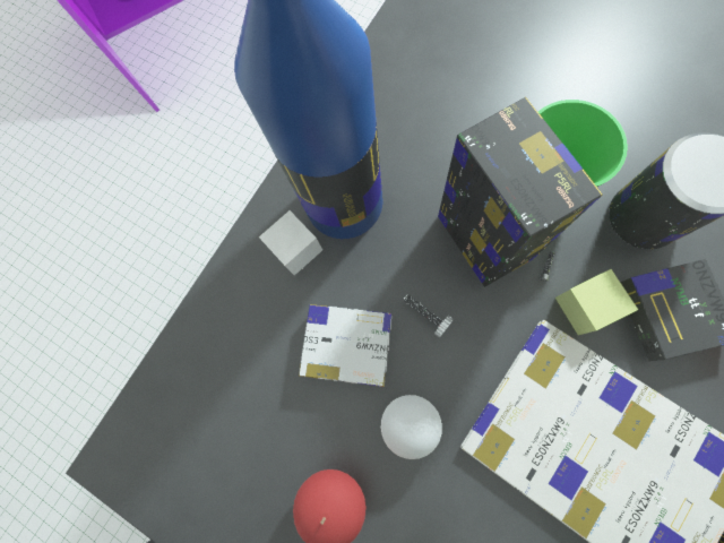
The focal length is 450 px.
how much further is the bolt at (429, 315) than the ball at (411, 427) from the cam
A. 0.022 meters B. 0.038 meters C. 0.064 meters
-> C
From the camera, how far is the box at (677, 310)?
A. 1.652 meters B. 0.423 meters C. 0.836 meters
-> B
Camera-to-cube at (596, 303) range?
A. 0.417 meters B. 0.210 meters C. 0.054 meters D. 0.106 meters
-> A
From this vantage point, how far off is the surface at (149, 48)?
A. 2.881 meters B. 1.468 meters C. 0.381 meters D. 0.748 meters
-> B
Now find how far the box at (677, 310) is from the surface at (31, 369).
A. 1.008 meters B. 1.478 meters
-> B
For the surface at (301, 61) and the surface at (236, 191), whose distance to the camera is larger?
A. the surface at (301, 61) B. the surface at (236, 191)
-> B
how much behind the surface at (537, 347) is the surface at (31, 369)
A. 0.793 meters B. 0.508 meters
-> A
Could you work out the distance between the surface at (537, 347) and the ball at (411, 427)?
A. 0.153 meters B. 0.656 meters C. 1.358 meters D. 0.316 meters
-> A
